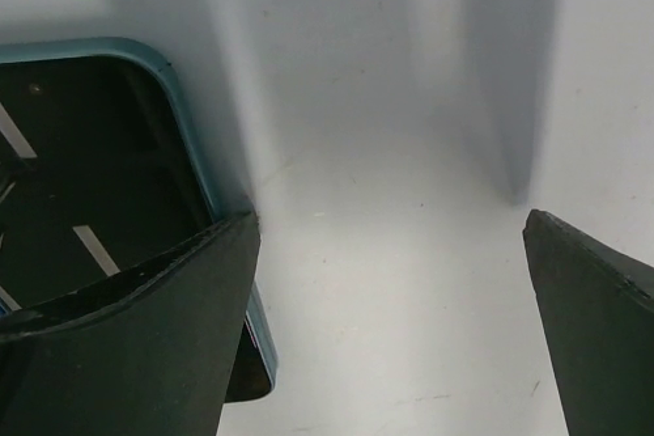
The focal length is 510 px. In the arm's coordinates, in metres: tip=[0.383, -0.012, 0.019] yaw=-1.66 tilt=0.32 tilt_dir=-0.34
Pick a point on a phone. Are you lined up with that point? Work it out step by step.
Phone: at (86, 159)
Where the gripper would land: (387, 204)
Offset right in the image ≈ -0.077 m
Offset up in the image ≈ 0.027 m
Image right, in the arm's axes = (cos(yaw), sin(yaw)) = (cos(-1.66), sin(-1.66)) = (-0.089, -0.996)
Image up, in the arm's axes = (-sin(yaw), cos(yaw)) = (0.996, -0.089)
Move = offset right × image right + offset up × image up = -0.077 × (-0.089, -0.996) + 0.027 × (0.996, -0.089) = (0.034, 0.074) m
New position = tip + move = (0.383, -0.012) + (0.034, 0.074) = (0.417, 0.062) m
Length of the move = √(0.034² + 0.074²) = 0.081 m
Lined up (within 0.02 m)? 0.081 ≥ 0.02, so no
